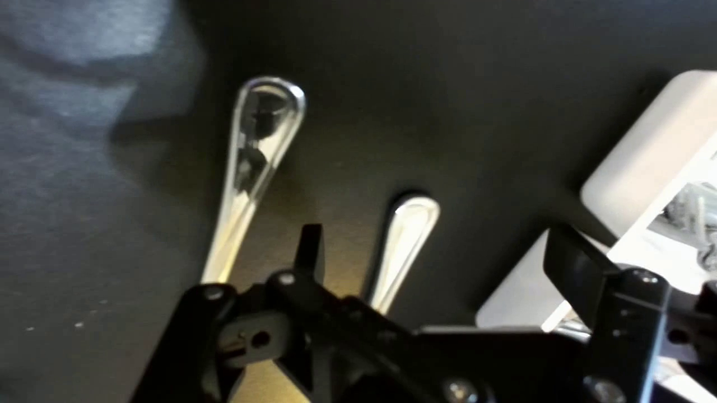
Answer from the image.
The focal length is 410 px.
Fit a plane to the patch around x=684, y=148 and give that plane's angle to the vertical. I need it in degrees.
16°
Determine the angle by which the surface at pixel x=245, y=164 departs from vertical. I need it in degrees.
90°
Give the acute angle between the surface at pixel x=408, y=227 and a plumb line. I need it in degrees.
90°
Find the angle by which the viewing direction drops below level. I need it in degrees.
55°
